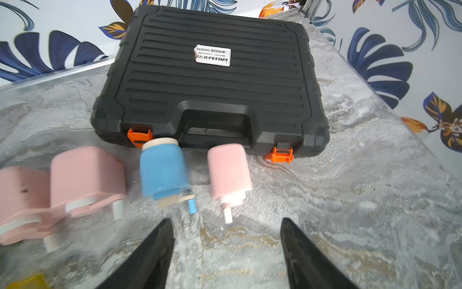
The up/down move of the end effector in its own frame that lines it up with the black case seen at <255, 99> is 21 millimeters up.
The separation between the fingertips and the pink sharpener seen at <228, 167> measures 120 millimeters.
The arm's lateral step to align the jaws with the black case is 45 millimeters right.
